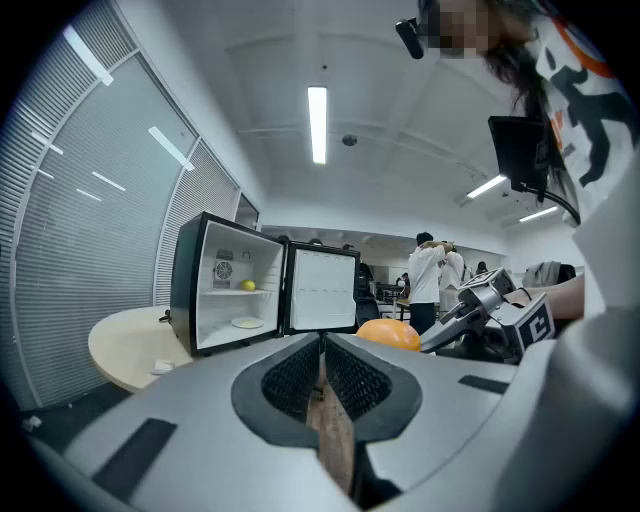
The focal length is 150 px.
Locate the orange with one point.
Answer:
(388,335)

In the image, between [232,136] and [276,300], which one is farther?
[232,136]

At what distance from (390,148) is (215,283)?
11.056ft

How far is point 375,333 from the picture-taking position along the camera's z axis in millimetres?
178

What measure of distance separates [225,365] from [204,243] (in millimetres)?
466

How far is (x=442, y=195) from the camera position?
3.084 metres

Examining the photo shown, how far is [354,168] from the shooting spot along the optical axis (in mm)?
3003

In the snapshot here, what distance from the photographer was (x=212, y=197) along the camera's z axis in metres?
1.580

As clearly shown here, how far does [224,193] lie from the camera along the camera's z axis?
5.920ft

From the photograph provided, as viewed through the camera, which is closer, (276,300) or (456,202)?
(276,300)

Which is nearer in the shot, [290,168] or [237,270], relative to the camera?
[237,270]

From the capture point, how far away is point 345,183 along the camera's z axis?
3112 mm

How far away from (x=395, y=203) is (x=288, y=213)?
237.3 cm

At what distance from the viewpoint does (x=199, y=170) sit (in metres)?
1.261

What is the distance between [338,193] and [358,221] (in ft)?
2.465

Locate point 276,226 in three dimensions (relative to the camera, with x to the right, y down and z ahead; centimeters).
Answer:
(-95.2, -65.4, 312.0)

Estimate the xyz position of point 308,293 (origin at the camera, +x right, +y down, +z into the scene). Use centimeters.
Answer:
(-6.0, 17.5, 70.7)

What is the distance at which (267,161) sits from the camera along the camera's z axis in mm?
2913
